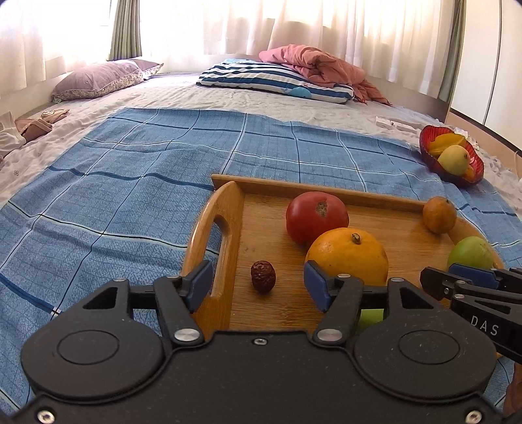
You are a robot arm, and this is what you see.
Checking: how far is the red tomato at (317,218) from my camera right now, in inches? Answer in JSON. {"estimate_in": 8.3}
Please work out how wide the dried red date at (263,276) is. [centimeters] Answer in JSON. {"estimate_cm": 1.9}
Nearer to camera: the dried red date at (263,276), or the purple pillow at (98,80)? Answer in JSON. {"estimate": "dried red date"}
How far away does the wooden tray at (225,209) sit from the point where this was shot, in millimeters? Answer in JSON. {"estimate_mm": 234}
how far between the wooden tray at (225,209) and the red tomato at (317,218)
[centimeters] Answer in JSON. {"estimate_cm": 8.7}
